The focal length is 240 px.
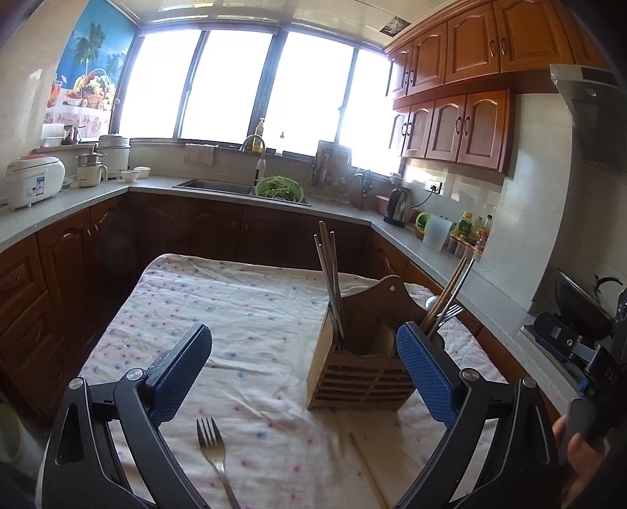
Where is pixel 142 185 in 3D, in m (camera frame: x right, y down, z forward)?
(-0.889, -0.401, 1.094)

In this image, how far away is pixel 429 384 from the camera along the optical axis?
2.83 inches

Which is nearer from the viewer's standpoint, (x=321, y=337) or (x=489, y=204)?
(x=321, y=337)

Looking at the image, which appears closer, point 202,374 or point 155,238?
point 202,374

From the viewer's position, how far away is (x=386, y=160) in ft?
5.739

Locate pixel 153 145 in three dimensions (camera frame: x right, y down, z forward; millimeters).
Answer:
(-1025, -769, 1311)

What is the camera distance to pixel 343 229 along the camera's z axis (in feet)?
4.196

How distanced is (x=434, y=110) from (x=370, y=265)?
1001 mm

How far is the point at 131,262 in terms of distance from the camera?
1.161m

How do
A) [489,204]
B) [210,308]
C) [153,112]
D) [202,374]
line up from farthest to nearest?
[153,112] → [489,204] → [210,308] → [202,374]

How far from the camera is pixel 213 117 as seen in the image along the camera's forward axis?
1.398 m

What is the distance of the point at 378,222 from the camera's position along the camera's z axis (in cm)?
128.9

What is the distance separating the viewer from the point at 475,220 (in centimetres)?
108.2

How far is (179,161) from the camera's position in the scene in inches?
54.75

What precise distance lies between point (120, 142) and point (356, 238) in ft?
5.064

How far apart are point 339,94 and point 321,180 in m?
0.731

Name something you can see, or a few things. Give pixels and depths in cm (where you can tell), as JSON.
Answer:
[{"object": "single pale wooden chopstick", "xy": [366, 470]}, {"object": "silver metal fork", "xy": [214, 449], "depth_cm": 18.7}]

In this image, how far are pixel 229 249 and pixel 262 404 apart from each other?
41.79 inches
